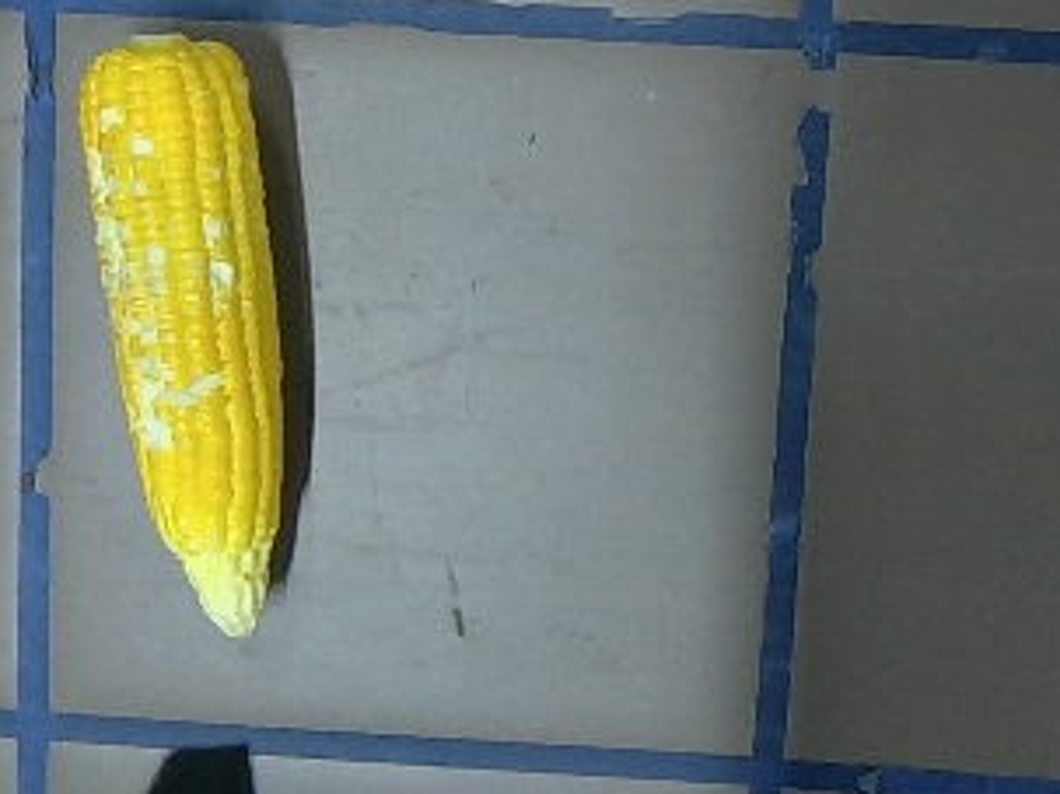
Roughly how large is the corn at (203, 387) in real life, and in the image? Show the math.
True size ≈ 18.0 cm
Edge pixels: (155, 37), (237, 633)
Apparent size = √((237 − 155)² + (633 − 37)²) = 602 px
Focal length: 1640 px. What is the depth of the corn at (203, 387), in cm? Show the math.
Distance from the camera = focal length × true size ÷ apparent size = 1640 × 18.0 ÷ 602 = 49.0 cm
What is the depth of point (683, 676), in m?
0.52
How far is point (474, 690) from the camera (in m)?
0.52
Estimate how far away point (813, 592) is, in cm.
51.4
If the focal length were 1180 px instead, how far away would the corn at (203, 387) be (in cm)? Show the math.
Distance from the camera = focal length × true size ÷ apparent size = 1180 × 18.0 ÷ 602 = 35.3 cm
